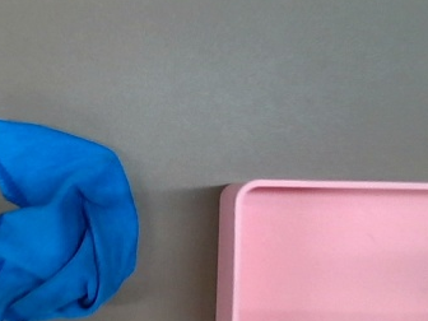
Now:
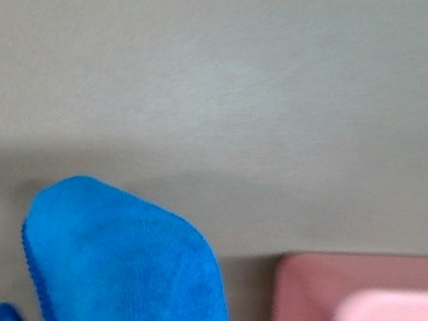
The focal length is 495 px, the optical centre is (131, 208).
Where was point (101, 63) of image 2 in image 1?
[91, 54]
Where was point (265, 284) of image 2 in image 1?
[212, 207]
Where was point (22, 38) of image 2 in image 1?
[37, 39]
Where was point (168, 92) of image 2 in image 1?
[138, 72]
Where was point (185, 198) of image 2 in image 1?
[152, 146]
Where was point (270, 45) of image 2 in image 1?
[207, 38]
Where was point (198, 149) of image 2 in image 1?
[159, 111]
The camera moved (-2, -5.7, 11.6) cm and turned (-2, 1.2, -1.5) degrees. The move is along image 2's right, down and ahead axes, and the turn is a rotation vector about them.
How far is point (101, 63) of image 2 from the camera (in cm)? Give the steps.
Match in image 1: (91, 54)
Lens distortion: small
With the camera's turn undone = (91, 54) rotated by (2, -1.2, 1.5) degrees = (84, 33)
Shift in y = 33 - 63 = -30 px
Pixels from centre = 33 - 208 = -175 px
Depth = (focal length × move down - pixels from centre × move ahead) / shift = (495 × (-5.7) - (-175) × 11.6) / (-30) = (-2821.5 - (-2030)) / (-30) = -791.5 / (-30) = 26.4 cm
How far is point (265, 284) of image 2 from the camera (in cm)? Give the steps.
Match in image 1: (212, 207)
Lens distortion: small
With the camera's turn undone = (212, 207) rotated by (2, -1.2, 1.5) degrees = (202, 192)
Shift in y = 192 - 284 = -92 px
Pixels from centre = 192 - 208 = -16 px
Depth = (focal length × move down - pixels from centre × move ahead) / shift = (495 × (-5.7) - (-16) × 11.6) / (-92) = (-2821.5 - (-185.6)) / (-92) = -2635.9 / (-92) = 28.7 cm
